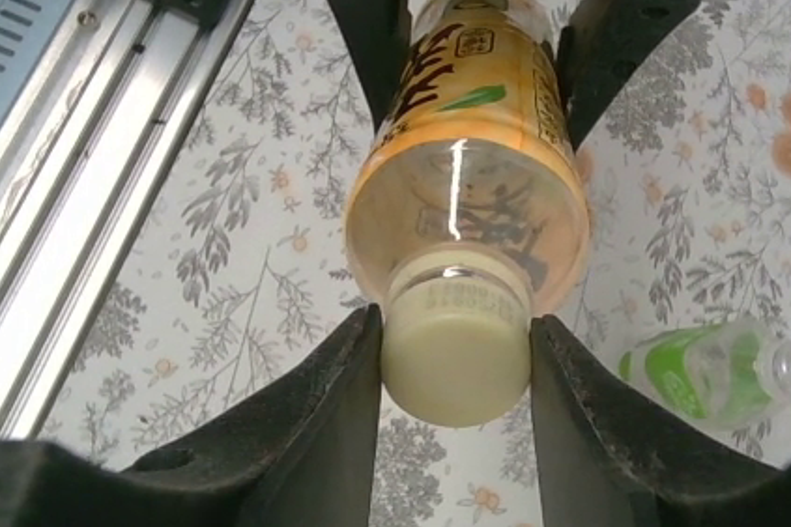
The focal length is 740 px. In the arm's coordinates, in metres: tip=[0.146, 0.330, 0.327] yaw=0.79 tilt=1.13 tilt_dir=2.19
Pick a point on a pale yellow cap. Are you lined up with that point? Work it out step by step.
Pale yellow cap: pixel (457, 342)
Where the gripper would land if lowered straight down: (455, 330)
Offset right in the picture ≈ -0.002 m
Offset up in the picture ≈ -0.004 m
Picture right, in the arm's axes = (cos(yaw), sin(yaw)) = (cos(0.79), sin(0.79)) = (0.704, 0.710)
Picture up, in the arm's axes = (-sin(yaw), cos(yaw)) = (-0.710, 0.704)
Move = offset right × picture right + offset up × picture up = -0.002 × (0.704, 0.710) + (-0.004) × (-0.710, 0.704) = (0.001, -0.004) m
Goal = tip + move = (0.146, 0.330) + (0.001, -0.004) = (0.147, 0.326) m
Length of the move = √(0.001² + (-0.004)²) = 0.004 m
Lined up (within 0.02 m)? 0.004 < 0.02, so yes
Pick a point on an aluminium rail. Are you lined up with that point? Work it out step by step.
Aluminium rail: pixel (68, 109)
Where the gripper would land if lowered straight down: (455, 330)
Offset right in the picture ≈ -0.132 m
Offset up in the picture ≈ 0.157 m
Picture right, in the arm's axes = (cos(yaw), sin(yaw)) = (cos(0.79), sin(0.79)) = (0.704, 0.710)
Picture up, in the arm's axes = (-sin(yaw), cos(yaw)) = (-0.710, 0.704)
Move = offset right × picture right + offset up × picture up = -0.132 × (0.704, 0.710) + 0.157 × (-0.710, 0.704) = (-0.204, 0.017) m
Goal = tip + move = (0.146, 0.330) + (-0.204, 0.017) = (-0.058, 0.347) m
Length of the move = √((-0.204)² + 0.017²) = 0.205 m
Lined up (within 0.02 m)? 0.205 ≥ 0.02, so no
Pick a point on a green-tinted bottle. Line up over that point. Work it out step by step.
Green-tinted bottle: pixel (713, 367)
Where the gripper would land if lowered straight down: (455, 330)
Offset right in the picture ≈ 0.223 m
Offset up in the picture ≈ 0.009 m (measured in the arm's xy plane; from this camera angle, the point appears below the landing spot)
Picture right, in the arm's axes = (cos(yaw), sin(yaw)) = (cos(0.79), sin(0.79)) = (0.704, 0.710)
Picture up, in the arm's axes = (-sin(yaw), cos(yaw)) = (-0.710, 0.704)
Move = offset right × picture right + offset up × picture up = 0.223 × (0.704, 0.710) + 0.009 × (-0.710, 0.704) = (0.151, 0.165) m
Goal = tip + move = (0.146, 0.330) + (0.151, 0.165) = (0.297, 0.495) m
Length of the move = √(0.151² + 0.165²) = 0.224 m
Lined up already (within 0.02 m)? 0.224 ≥ 0.02, so no
